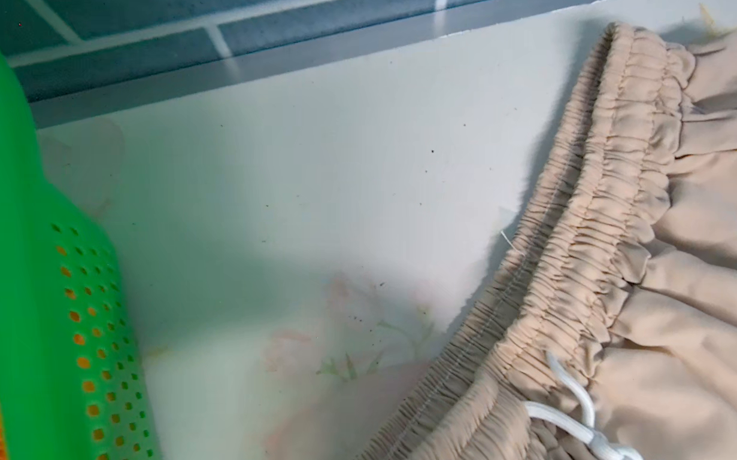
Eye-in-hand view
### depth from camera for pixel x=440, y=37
9.2in

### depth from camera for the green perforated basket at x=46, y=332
4.3in

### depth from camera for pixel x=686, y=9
9.1in

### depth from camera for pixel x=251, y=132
8.8in

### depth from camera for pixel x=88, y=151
8.8in

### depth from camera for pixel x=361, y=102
8.9in

